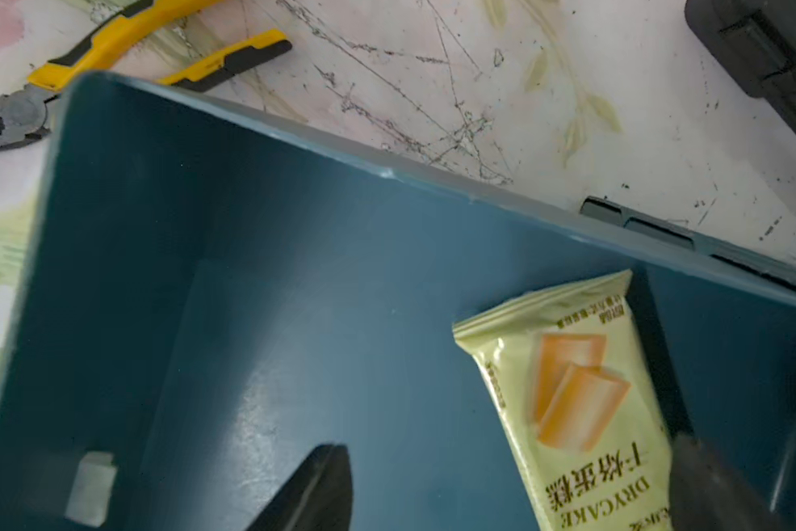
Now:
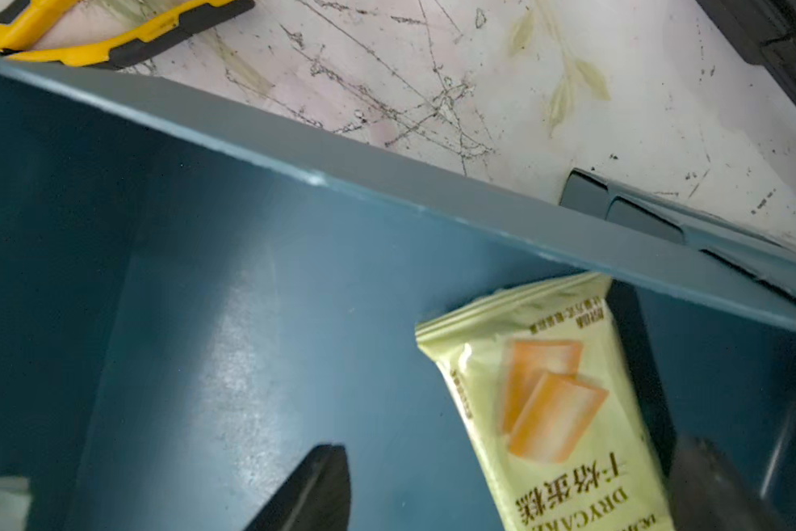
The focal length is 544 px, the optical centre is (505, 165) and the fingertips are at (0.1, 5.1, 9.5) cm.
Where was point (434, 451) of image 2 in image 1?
[467, 443]
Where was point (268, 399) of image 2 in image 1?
[316, 395]
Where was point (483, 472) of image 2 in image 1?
[515, 460]
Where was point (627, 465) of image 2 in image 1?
[648, 454]
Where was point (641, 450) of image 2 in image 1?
[660, 441]
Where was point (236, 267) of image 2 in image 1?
[290, 272]
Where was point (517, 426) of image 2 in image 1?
[546, 416]
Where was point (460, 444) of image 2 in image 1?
[493, 434]
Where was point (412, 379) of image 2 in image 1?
[449, 373]
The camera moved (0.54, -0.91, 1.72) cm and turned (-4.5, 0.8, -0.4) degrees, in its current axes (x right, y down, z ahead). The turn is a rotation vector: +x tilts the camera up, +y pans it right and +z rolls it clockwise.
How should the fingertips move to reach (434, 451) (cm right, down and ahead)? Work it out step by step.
Match in image 1: (467, 443)
Lens distortion: small
Without the rotation = (467, 443) rotated by (4.5, -0.8, 0.4) degrees = (459, 391)
Disparity in y = 391 - 451 = -60 px
Pixels from centre = 391 - 165 = 226 px
Depth = (focal length · move down - pixels from centre · move ahead) / disparity = (544 · (-0.91) - 226 · 1.72) / (-60) = (-495.04 - 388.72) / (-60) = -883.76 / (-60) = 14.7 cm
Right of the camera ≈ -1.9 cm
Down from the camera ≈ 7.2 cm
Offset = (right, down, depth) - fingertips = (-1.9, 7.2, 14.7) - (0.1, 5.1, 9.5) = (-2.0, 2.1, 5.2) cm
Would the fingertips close on that exact spot? no
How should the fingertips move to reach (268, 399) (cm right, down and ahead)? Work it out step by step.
Match in image 1: (316, 395)
Lens distortion: small
Without the rotation = (316, 395) rotated by (4.5, -0.8, 0.4) degrees = (312, 346)
Disparity in y = 346 - 399 = -53 px
Pixels from centre = 346 - 165 = 181 px
Depth = (focal length · move down - pixels from centre · move ahead) / disparity = (544 · (-0.91) - 181 · 1.72) / (-53) = (-495.04 - 311.32) / (-53) = -806.36 / (-53) = 15.2 cm
Right of the camera ≈ -6.7 cm
Down from the camera ≈ 6.1 cm
Offset = (right, down, depth) - fingertips = (-6.7, 6.1, 15.2) - (0.1, 5.1, 9.5) = (-6.8, 1.0, 5.7) cm
Would the fingertips close on that exact spot? no
